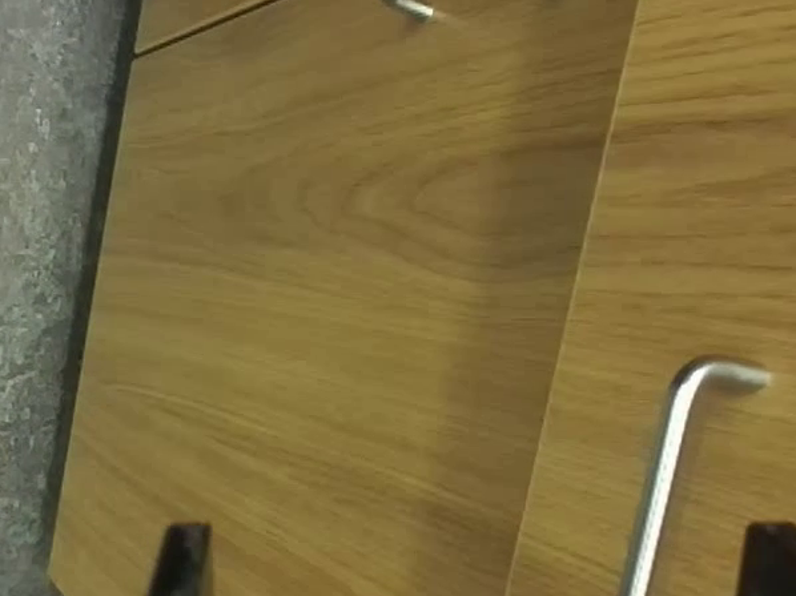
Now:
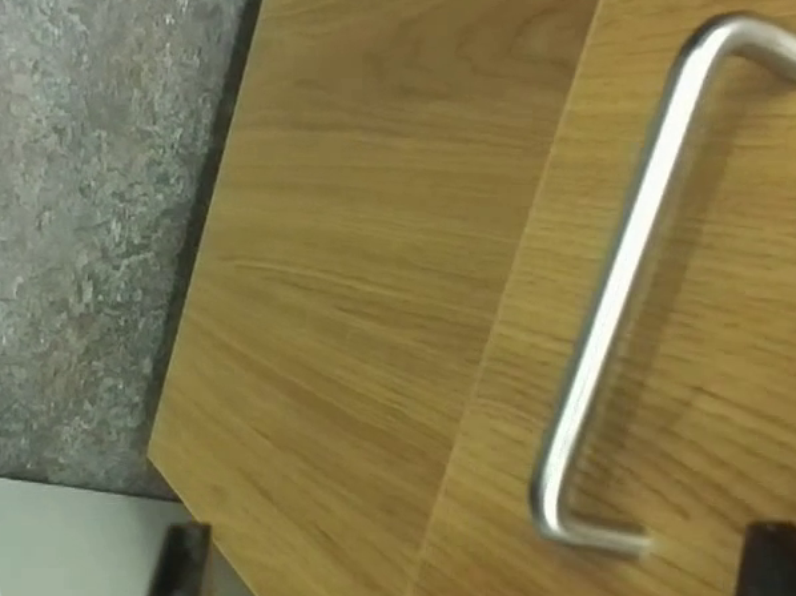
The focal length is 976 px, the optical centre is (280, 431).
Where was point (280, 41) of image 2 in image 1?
[139, 173]
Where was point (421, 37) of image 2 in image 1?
[266, 186]
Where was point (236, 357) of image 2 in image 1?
[125, 481]
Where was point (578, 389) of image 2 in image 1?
moved
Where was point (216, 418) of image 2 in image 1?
[112, 541]
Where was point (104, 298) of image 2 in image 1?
out of view
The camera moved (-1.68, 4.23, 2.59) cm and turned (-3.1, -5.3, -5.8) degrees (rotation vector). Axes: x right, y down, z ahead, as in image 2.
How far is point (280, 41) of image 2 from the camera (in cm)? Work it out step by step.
Same point in image 1: (139, 173)
Lens distortion: small
Corrected for the turn = (139, 173) rotated by (3.1, 5.3, 5.8) degrees = (258, 109)
Disparity in y = 109 - 41 = 68 px
Pixels from centre = 109 - 431 = -322 px
Depth = (focal length * move down - pixels from centre * move ahead) / disparity = (976 * 4.23 - (-322) * 2.59) / 68 = (4128.48 - (-833.98)) / 68 = 4962.46 / 68 = 73.0 cm
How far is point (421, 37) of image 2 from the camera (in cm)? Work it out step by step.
Same point in image 1: (266, 186)
Lens distortion: small
Corrected for the turn = (266, 186) rotated by (3.1, 5.3, 5.8) degrees = (385, 132)
Disparity in y = 132 - 37 = 95 px
Pixels from centre = 132 - 431 = -299 px
Depth = (focal length * move down - pixels from centre * move ahead) / disparity = (976 * 4.23 - (-299) * 2.59) / 95 = (4128.48 - (-774.41)) / 95 = 4902.89 / 95 = 51.6 cm
